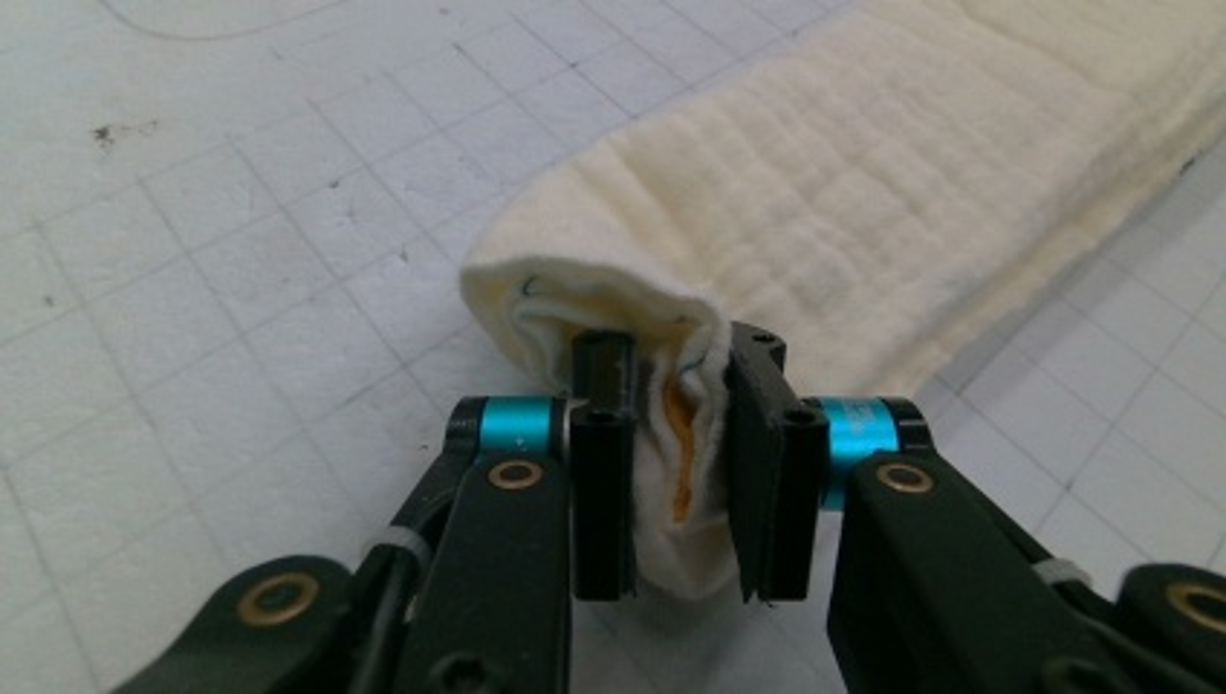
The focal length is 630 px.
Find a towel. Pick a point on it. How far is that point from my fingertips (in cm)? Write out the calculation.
Where the fingertips would meet: at (666, 388), depth ≈ 11.4 cm
Towel: at (848, 203), depth ≈ 10.4 cm
Ahead = object depth - fingertip depth = 10.4 - 11.4 = -1.0 cm
Right of the fingertips ≈ 2.9 cm
Down from the fingertips ≈ -3.1 cm
Distance = √(ahead² + right² + down²) = √((-1.0)² + 2.9² + (-3.1)²) = 4.4 cm
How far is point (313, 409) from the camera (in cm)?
11.1
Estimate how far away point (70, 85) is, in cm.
14.4
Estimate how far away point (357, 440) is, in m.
0.109
